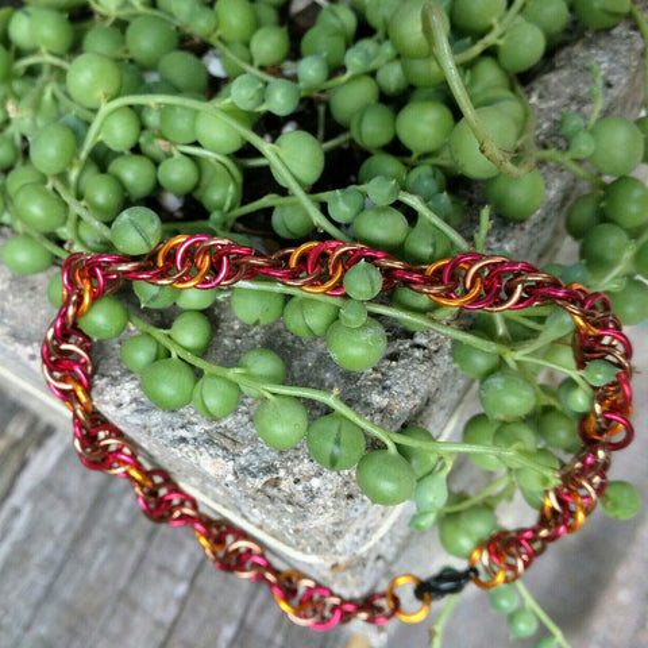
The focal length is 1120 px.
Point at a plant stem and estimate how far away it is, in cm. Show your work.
Position in the image: (335, 407)
Edges: (132, 321), (554, 475)
Span in the image = sqrt((554 - 132)**2 + (475 - 321)**2) = 449 px
Actual span ~ 5.3 cm
Depth = focal length * actual span / span in the image = 1120 * 5.3 / 449 = 13.2 cm
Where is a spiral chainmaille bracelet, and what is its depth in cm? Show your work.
Position in the image: (326, 276)
Edges: (42, 357), (629, 442)
Span in the image = sqrt((629 - 42)**2 + (442 - 357)**2) = 593 px
Actual span ~ 7.5 cm
Depth = focal length * actual span / span in the image = 1120 * 7.5 / 593 = 14.2 cm
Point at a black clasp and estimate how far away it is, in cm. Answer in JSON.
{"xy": [444, 582], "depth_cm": 16.2}
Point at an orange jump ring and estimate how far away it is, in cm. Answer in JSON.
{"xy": [454, 300], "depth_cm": 13.0}
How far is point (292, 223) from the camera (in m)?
0.14
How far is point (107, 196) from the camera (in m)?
0.14
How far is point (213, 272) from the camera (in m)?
0.13
